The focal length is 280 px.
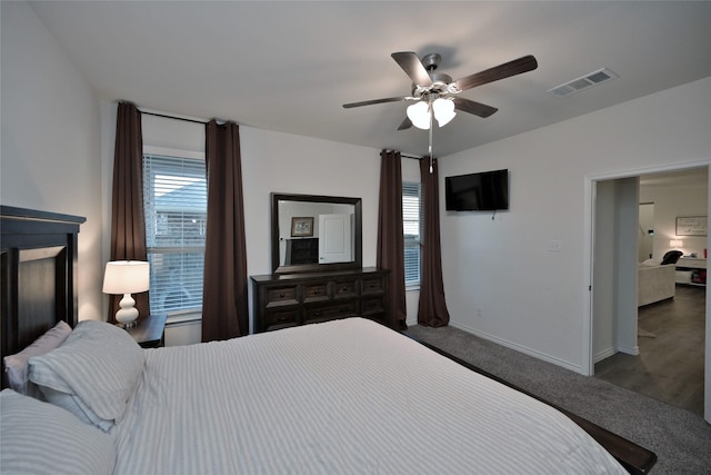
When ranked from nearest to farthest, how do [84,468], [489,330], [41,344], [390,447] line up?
[84,468] → [390,447] → [41,344] → [489,330]

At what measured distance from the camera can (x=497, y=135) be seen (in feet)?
11.4

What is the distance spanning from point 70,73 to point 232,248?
1.77 m

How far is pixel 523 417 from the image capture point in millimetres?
1081

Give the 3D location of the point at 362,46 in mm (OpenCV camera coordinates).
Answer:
(47, -1234, 1817)

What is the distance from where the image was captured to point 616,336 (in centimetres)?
344

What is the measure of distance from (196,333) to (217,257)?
2.73 feet

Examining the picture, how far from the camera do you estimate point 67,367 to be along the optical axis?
1.00 m

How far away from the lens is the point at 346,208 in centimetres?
383

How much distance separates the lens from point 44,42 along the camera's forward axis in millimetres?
1629

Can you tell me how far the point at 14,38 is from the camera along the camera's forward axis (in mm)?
1369

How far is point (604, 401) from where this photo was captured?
8.00ft

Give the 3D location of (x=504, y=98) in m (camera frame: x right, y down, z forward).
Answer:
(1.34, -1.24, 2.52)

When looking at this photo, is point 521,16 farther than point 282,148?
No

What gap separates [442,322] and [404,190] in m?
2.12

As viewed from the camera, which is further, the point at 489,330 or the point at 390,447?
the point at 489,330

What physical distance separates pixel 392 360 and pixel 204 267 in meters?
2.23

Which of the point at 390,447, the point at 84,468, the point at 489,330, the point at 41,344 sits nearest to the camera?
the point at 84,468

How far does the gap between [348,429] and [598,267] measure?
11.6 feet

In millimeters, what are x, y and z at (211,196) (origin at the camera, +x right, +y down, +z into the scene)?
(-1511, -432, 2955)

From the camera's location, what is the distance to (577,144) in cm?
295

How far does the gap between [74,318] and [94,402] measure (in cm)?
91

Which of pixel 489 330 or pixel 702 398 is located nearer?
pixel 702 398
